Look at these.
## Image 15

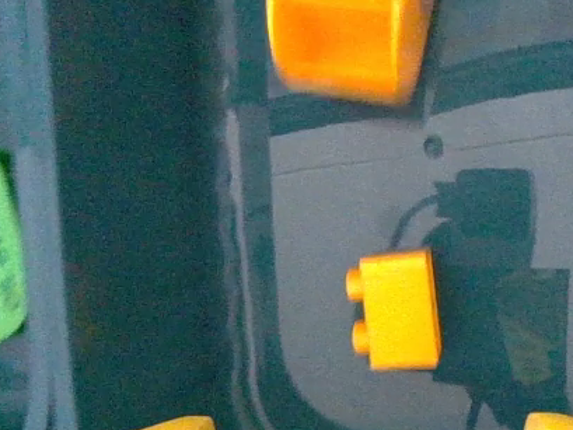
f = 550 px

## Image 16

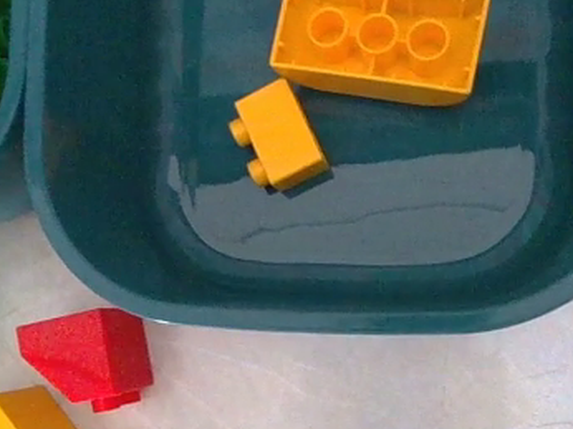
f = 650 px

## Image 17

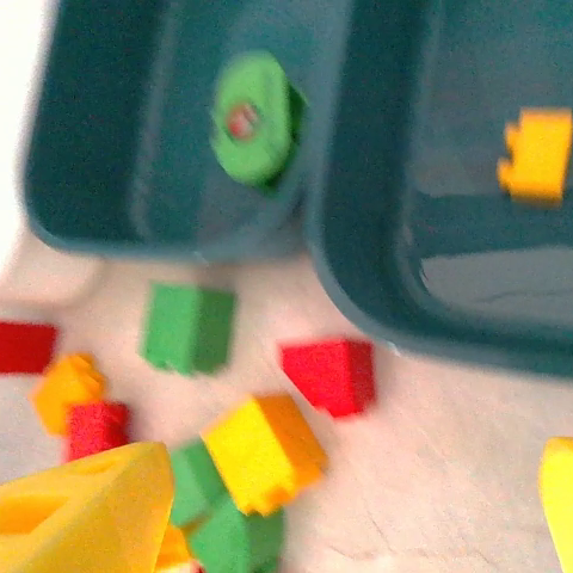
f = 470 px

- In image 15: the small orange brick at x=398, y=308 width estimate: 0.021 meters.
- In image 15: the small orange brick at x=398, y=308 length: 0.033 meters.
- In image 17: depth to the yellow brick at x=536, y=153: 0.186 meters.
